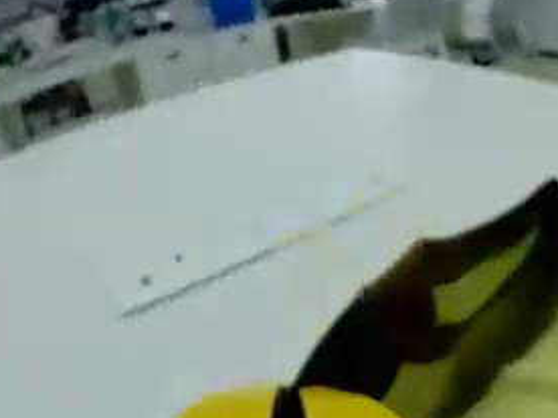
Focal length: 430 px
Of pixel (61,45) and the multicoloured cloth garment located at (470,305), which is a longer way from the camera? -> Pixel (61,45).
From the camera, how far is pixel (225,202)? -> 16 inches.
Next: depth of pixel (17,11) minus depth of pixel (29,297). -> 168 inches.
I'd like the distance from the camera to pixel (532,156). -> 16 inches.
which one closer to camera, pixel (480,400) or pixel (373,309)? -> Pixel (373,309).
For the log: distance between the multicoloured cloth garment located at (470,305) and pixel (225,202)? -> 11 inches.
